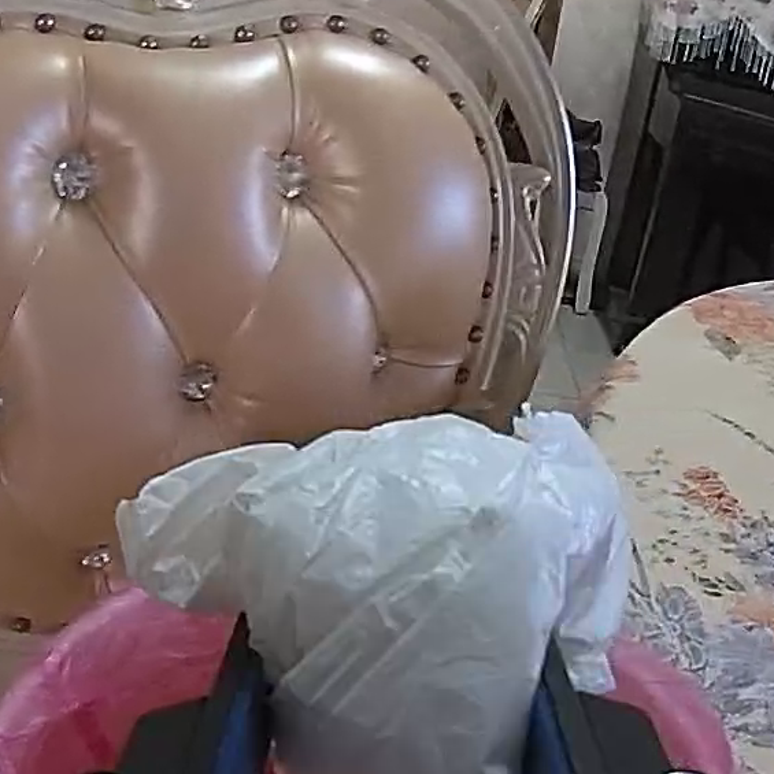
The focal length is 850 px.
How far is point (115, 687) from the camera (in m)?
0.277
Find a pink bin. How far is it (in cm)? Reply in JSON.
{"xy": [58, 744], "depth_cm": 25.0}
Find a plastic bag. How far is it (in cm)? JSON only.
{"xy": [408, 566], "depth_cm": 10.5}
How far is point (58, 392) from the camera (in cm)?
42.0
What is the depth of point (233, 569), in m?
0.113
